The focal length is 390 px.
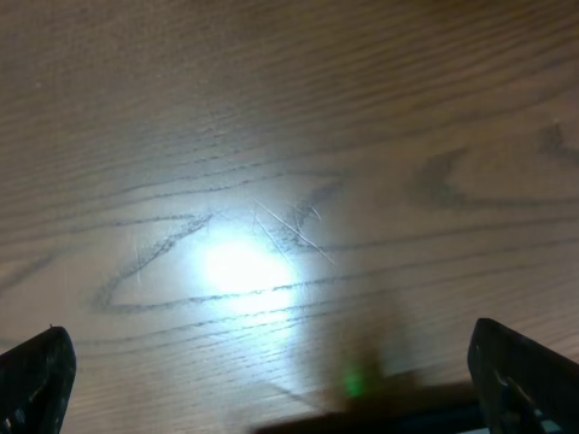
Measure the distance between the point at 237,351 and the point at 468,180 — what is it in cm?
19.9

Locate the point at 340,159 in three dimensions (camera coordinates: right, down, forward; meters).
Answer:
(0.031, -0.035, 0.242)

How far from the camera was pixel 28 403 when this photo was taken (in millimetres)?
78

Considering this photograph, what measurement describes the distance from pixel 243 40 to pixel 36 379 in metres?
0.190

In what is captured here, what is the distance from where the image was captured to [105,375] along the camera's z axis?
0.954 feet

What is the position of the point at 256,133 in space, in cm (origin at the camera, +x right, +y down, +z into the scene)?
(-2.0, -5.0, 23.2)

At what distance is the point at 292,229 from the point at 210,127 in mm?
83

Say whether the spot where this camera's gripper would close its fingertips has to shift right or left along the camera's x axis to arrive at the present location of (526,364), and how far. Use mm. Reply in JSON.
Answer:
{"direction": "right", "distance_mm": 51}

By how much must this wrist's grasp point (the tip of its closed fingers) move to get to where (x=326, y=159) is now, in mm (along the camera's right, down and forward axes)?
(28, -69, 146)

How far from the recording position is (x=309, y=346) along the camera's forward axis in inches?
11.49

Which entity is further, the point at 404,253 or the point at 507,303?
the point at 507,303

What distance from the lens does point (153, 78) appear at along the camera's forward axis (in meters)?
0.217

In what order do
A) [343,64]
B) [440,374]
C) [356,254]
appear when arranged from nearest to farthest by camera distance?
[343,64] < [356,254] < [440,374]

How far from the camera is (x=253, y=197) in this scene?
0.810 feet

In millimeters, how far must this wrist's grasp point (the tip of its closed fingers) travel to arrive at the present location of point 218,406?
249

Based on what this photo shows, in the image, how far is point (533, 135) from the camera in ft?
0.803

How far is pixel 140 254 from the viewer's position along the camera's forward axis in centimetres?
25.6

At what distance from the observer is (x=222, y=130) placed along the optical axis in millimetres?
230

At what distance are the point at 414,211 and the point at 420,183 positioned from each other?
0.019 m

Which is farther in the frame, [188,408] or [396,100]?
[188,408]

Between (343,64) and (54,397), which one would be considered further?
(343,64)

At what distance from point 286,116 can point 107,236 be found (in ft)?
0.457

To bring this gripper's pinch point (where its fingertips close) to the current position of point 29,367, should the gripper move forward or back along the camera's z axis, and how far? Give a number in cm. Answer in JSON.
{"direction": "back", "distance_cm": 1.8}

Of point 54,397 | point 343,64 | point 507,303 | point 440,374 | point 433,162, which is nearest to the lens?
point 54,397

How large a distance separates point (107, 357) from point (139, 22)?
0.762ft

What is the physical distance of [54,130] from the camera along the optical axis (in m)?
0.223

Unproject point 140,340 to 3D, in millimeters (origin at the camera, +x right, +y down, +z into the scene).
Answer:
(-110, 91, 281)
